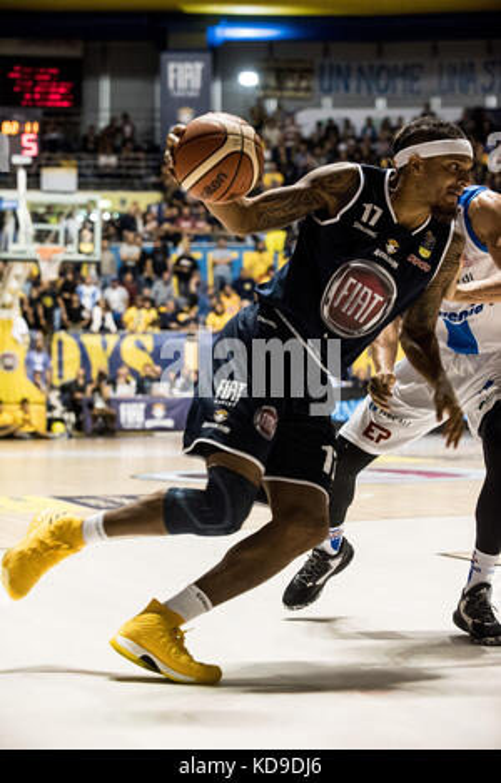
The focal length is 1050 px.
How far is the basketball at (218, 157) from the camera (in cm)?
309.0
